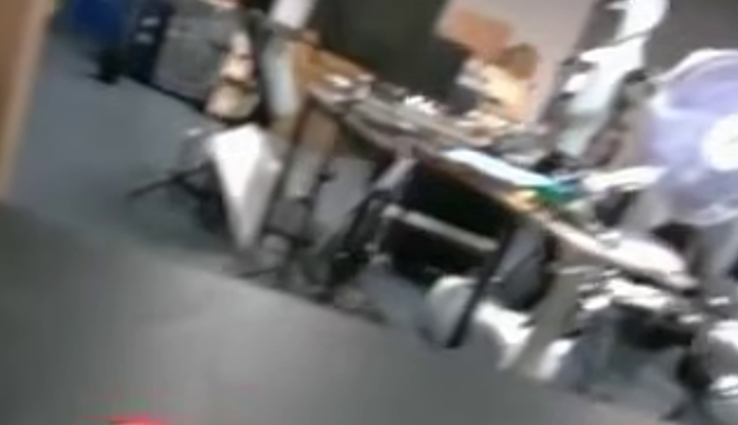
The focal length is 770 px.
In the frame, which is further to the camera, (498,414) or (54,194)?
(54,194)

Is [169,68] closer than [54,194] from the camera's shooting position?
No

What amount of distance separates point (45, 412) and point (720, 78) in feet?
5.402

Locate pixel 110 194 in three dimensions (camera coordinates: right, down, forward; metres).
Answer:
(-1.117, -0.078, 3.221)

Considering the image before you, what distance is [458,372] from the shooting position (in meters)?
0.634

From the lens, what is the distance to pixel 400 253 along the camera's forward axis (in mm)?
4140

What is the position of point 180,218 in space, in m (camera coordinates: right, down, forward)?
(-0.830, 0.026, 3.312)

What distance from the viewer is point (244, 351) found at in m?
0.499

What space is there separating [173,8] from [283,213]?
11.034ft

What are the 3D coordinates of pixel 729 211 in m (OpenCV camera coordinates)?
(0.735, 0.005, 1.707)

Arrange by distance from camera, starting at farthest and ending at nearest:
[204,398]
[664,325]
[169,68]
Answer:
[169,68]
[664,325]
[204,398]

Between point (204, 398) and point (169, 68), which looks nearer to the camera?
point (204, 398)

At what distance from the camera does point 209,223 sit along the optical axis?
3399 millimetres

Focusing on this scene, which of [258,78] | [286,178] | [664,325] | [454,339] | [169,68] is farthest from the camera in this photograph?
[169,68]

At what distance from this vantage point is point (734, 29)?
711.9 centimetres

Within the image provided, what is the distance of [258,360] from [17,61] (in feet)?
2.061

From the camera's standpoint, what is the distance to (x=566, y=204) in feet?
6.557

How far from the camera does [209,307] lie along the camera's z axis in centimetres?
53.9

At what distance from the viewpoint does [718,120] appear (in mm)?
1688

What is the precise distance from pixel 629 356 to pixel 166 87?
4039 millimetres

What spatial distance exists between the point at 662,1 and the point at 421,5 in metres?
1.143

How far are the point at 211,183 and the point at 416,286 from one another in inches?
44.44

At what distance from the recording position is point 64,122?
4009mm
